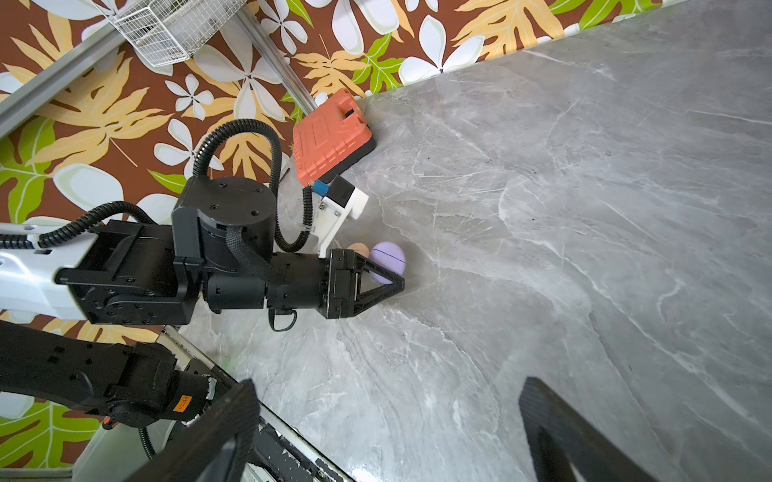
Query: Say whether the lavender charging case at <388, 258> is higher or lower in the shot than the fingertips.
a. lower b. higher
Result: b
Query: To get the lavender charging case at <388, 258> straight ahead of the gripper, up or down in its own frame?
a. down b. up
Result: a
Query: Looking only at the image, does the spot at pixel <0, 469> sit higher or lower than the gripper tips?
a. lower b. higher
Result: a
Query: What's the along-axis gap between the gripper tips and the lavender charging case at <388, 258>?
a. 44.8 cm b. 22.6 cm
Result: b
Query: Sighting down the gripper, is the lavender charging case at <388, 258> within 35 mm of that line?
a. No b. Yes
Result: a
